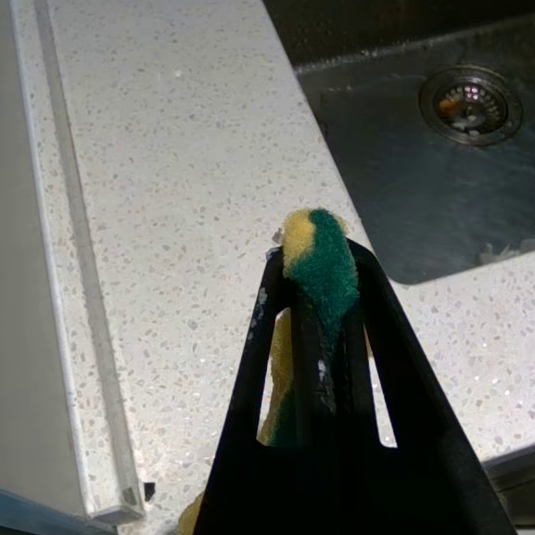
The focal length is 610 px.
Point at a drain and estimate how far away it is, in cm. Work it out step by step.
Pixel: (471, 108)
Opposite edges: (420, 106), (520, 106)
Apparent size = 520 - 420 = 100 px
Real size: about 11.8 cm
Depth = focal length * real size / apparent size = 610 * 11.8 / 100 = 72.0 cm
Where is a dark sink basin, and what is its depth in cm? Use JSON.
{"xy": [454, 40], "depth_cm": 73.2}
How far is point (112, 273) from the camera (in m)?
0.345
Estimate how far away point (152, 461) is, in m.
0.296
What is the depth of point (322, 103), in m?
0.693
